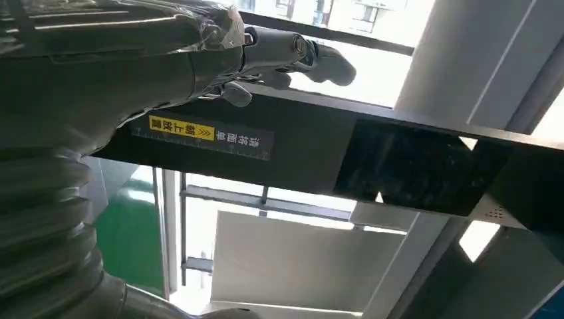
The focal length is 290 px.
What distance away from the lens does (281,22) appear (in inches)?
95.48

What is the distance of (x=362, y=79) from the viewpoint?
2.517m
